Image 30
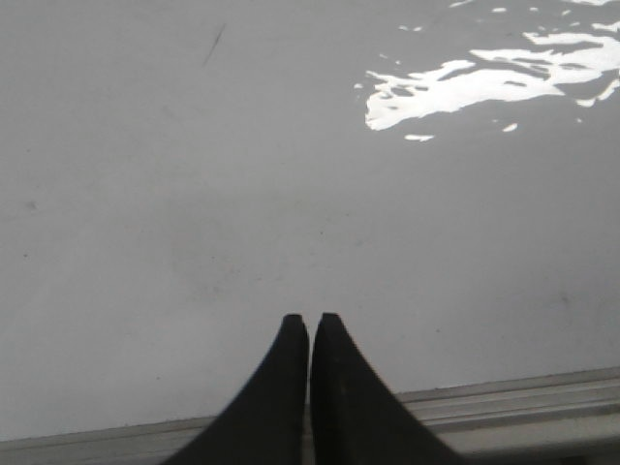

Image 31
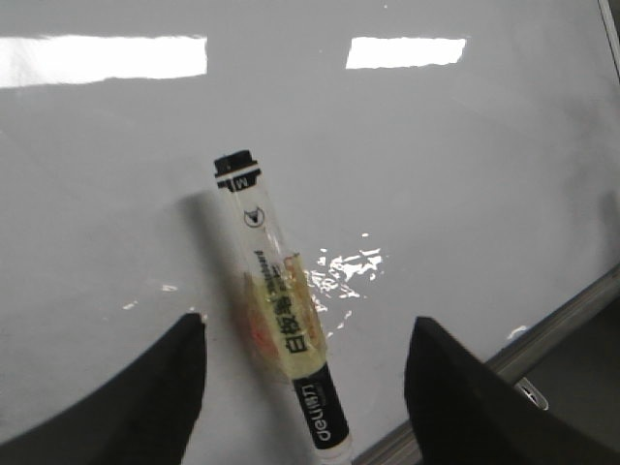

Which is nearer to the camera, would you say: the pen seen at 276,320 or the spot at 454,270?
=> The pen seen at 276,320
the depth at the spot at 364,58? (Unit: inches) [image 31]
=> Roughly 9.2 in
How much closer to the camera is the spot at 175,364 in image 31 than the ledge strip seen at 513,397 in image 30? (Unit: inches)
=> 2.0 in
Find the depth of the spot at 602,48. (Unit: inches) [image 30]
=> Roughly 6.2 in
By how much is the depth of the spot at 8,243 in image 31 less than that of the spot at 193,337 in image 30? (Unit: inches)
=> 1.0 in
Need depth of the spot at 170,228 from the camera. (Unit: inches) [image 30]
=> Roughly 6.6 in
